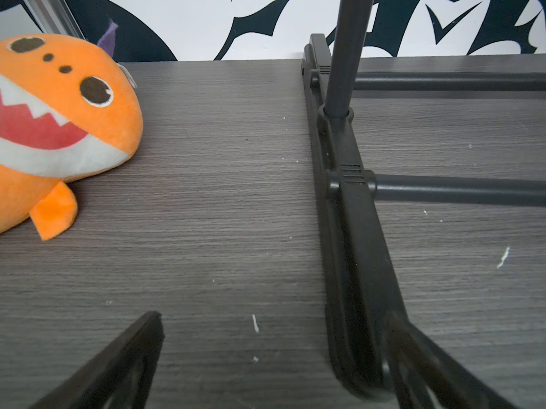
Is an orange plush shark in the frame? Yes
